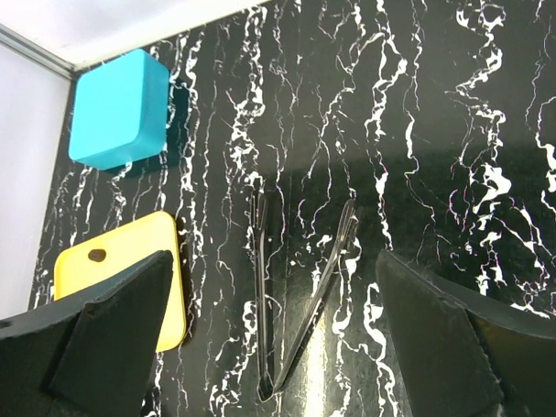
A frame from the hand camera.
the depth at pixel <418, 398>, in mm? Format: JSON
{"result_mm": 108}

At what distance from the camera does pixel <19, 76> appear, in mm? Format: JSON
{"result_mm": 799}

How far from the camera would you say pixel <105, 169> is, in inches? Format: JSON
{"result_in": 27.7}

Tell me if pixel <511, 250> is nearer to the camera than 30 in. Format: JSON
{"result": true}

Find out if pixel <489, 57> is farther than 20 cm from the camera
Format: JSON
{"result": true}

